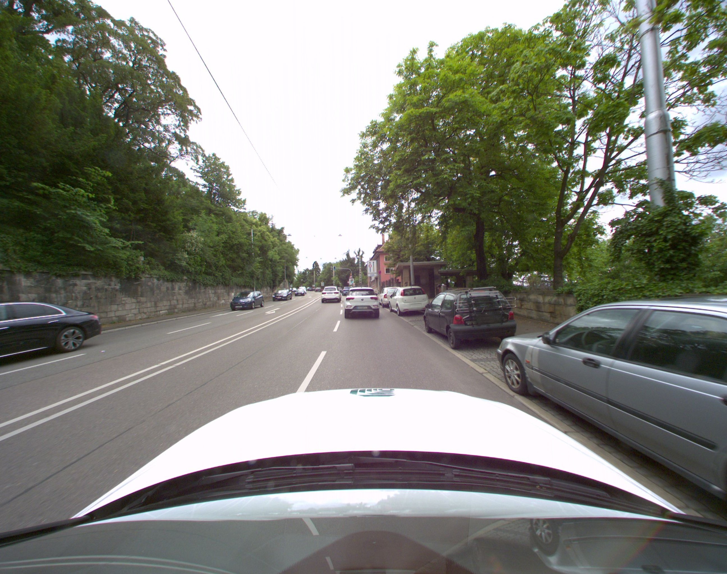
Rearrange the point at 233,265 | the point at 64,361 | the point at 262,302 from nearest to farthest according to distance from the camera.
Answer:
the point at 64,361
the point at 262,302
the point at 233,265

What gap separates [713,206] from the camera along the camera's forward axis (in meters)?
7.47

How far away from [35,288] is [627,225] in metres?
18.4

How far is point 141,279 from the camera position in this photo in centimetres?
1481

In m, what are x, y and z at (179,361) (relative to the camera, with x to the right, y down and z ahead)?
(-4.16, 1.66, 5.98)

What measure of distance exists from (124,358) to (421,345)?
23.9 feet

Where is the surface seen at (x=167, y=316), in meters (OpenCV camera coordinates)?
(-12.54, 1.88, 16.92)

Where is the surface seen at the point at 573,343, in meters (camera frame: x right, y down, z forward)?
(2.35, 0.66, 3.12)

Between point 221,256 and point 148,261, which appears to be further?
point 221,256

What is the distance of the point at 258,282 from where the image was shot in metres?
35.0

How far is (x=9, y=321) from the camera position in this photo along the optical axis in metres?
6.16

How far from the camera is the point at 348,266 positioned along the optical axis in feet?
251

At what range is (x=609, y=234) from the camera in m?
6.16

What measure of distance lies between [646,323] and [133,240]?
19916mm

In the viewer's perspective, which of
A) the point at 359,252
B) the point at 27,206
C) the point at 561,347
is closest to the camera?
the point at 561,347

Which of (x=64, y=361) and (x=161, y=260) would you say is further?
(x=161, y=260)

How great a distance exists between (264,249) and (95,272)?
23391mm

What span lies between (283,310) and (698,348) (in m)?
19.0

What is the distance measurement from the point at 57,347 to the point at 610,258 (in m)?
14.1

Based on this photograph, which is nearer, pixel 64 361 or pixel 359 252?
pixel 64 361

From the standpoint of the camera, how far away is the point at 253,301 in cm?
2202

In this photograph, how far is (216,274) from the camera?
23.3 m

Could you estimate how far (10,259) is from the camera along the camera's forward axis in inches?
364
